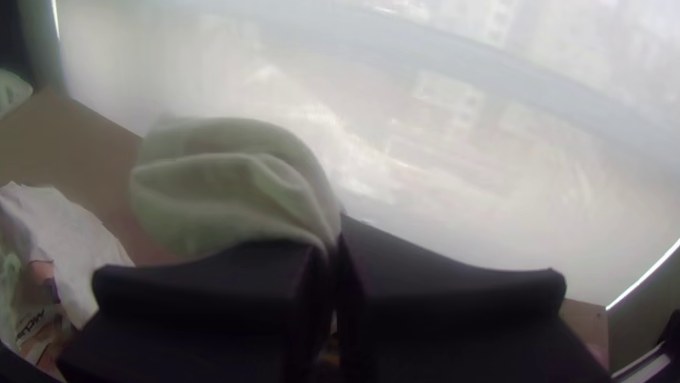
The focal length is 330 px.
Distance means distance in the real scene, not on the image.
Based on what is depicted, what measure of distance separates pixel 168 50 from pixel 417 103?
54.3cm

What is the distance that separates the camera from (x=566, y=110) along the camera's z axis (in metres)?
0.408

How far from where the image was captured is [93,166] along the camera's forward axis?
42.2 centimetres

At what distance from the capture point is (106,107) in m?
0.844

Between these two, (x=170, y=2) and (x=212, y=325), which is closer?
(x=212, y=325)

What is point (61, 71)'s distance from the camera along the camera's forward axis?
837mm

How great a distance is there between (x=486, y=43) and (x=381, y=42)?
6.25 inches

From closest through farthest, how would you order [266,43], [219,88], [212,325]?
[212,325]
[266,43]
[219,88]

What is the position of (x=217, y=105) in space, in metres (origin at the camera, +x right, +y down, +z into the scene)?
(-0.265, -0.179, 0.667)

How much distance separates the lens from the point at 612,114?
374 millimetres

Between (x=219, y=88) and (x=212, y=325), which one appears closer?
(x=212, y=325)

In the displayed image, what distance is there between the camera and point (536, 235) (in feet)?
1.895

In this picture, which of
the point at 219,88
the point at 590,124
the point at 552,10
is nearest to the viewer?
the point at 552,10

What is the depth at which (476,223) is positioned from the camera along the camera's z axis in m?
0.615

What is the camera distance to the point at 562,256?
58.5 centimetres

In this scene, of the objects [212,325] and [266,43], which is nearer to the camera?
[212,325]

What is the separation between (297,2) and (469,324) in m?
0.530

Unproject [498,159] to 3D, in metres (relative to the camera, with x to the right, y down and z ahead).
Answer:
(0.266, -0.046, 0.511)

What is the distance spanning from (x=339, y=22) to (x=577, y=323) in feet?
1.879

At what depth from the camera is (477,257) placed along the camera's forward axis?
67.3 cm

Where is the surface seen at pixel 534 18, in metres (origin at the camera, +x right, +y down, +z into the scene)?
(0.268, -0.219, 0.346)

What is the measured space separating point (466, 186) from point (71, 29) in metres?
1.160

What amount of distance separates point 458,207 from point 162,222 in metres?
0.590
